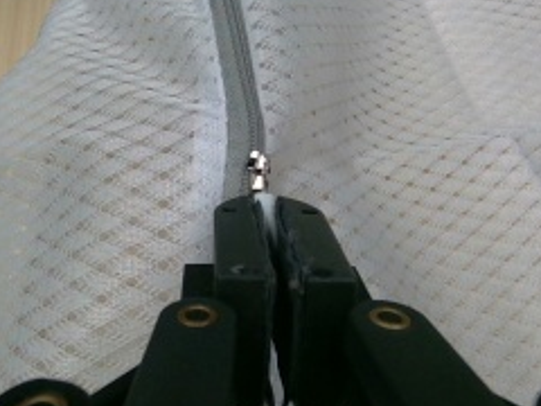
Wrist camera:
In this picture, how far from the camera is the point at (71,348)? 0.097 metres
How far is the point at (519,165) from me, looking through this camera? 0.163 metres
Range to the point at (424,201)? 0.156 metres
Judging by depth only, is the point at (165,25) nearer to the viewer than the point at (23,280)? Yes or no? No
I need to know which is nearer the camera, the point at (183,147) or the point at (84,319). The point at (84,319)
The point at (165,25) to the point at (71,348), how far? 0.109 metres
